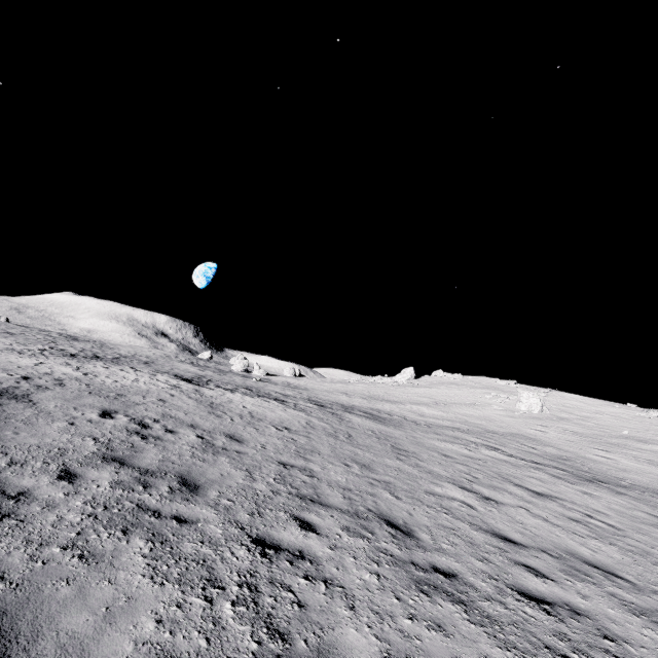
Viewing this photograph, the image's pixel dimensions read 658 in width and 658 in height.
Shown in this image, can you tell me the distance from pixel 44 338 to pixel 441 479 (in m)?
45.2

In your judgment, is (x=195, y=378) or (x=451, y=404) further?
(x=451, y=404)

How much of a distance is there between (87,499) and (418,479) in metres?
8.54

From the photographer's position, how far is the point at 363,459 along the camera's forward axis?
11320 millimetres

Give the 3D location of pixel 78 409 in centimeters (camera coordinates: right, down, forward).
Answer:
(-751, 242, 988)

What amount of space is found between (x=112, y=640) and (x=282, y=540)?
260 centimetres

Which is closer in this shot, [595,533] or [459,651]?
[459,651]

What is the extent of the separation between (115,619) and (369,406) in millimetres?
30087

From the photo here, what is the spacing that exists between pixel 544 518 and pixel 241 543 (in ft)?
27.6

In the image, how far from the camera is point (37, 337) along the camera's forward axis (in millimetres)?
36781

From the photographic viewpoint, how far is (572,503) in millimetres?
10867

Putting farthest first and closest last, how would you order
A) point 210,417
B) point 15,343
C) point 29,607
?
point 15,343
point 210,417
point 29,607

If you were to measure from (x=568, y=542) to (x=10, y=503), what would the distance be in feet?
34.8

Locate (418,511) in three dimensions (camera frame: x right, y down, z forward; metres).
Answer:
(2.06, 4.18, 7.54)

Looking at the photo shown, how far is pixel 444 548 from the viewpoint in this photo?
5.98 m

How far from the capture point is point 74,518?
14.5ft

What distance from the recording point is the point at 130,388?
1545cm

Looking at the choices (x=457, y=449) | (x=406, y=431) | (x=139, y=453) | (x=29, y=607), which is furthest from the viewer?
(x=406, y=431)

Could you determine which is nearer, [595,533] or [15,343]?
[595,533]

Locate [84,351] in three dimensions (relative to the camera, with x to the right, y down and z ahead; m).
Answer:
(-23.98, 2.17, 32.31)

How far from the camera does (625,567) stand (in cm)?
687

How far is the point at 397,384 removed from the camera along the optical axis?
55844 mm

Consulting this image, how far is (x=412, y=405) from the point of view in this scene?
125 ft
